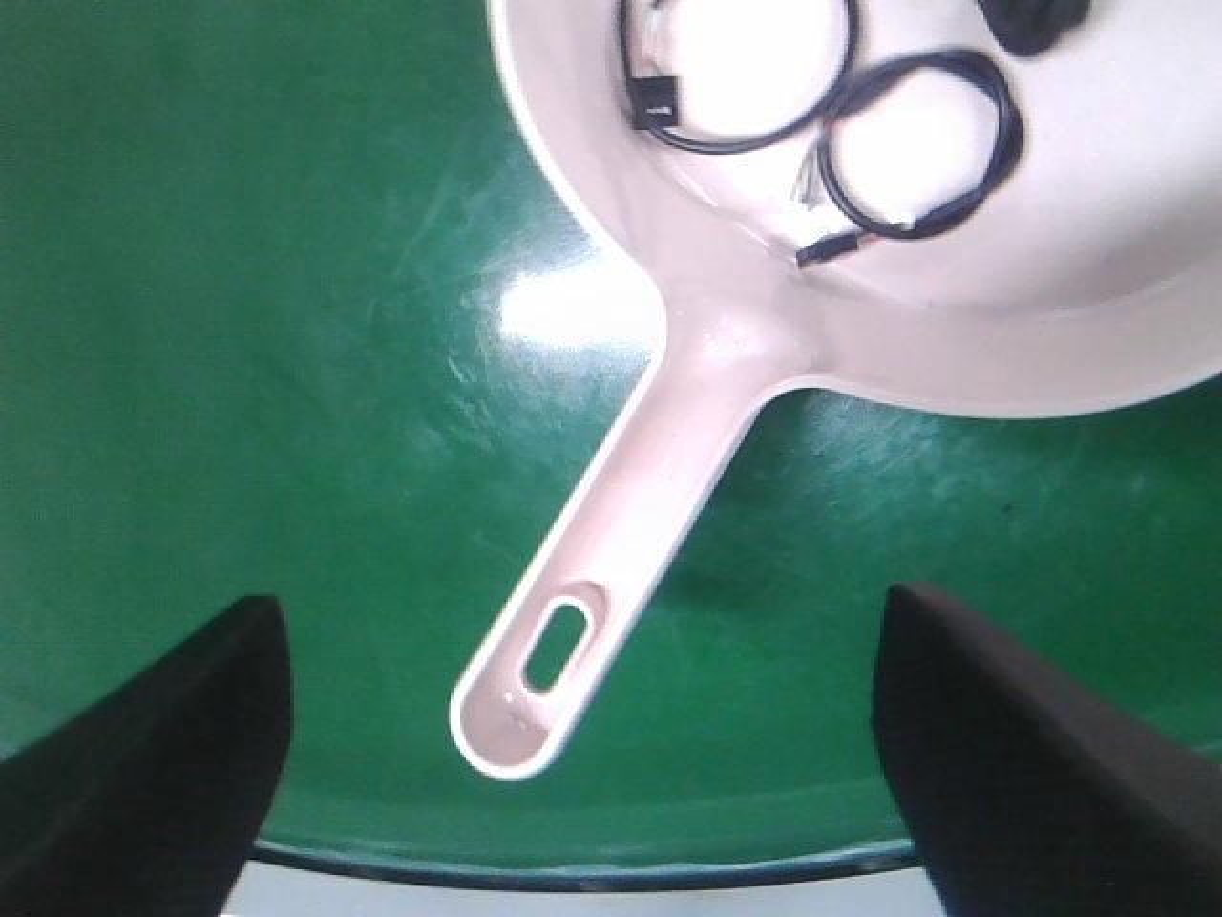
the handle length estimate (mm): 130
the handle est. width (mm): 30
